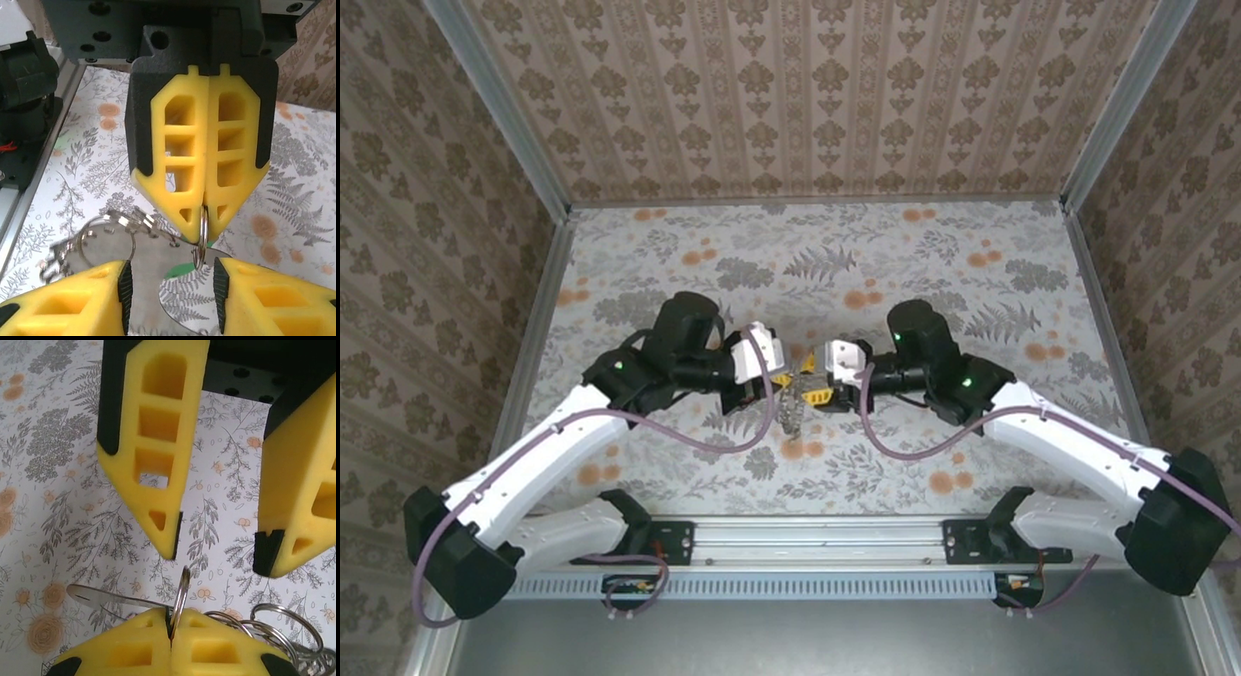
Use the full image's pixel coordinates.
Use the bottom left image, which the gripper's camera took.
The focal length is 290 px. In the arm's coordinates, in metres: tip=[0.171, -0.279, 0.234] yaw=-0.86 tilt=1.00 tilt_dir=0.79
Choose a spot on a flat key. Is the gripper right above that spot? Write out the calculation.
Flat key: pixel (100, 597)
Where the gripper would land: (200, 668)
Gap right in the picture ≈ -0.107 m
Gap up in the picture ≈ 0.074 m
Picture right, in the arm's axes = (cos(yaw), sin(yaw)) = (cos(-0.86), sin(-0.86)) = (0.652, -0.758)
Picture up, in the arm's axes = (-sin(yaw), cos(yaw)) = (0.758, 0.652)
Move = gap right × picture right + gap up × picture up = -0.107 × (0.652, -0.758) + 0.074 × (0.758, 0.652) = (-0.014, 0.129) m
Goal = tip + move = (0.171, -0.279) + (-0.014, 0.129) = (0.157, -0.150) m
Length of the move = √((-0.014)² + 0.129²) = 0.130 m
Lined up (within 0.02 m)? 0.130 ≥ 0.02, so no
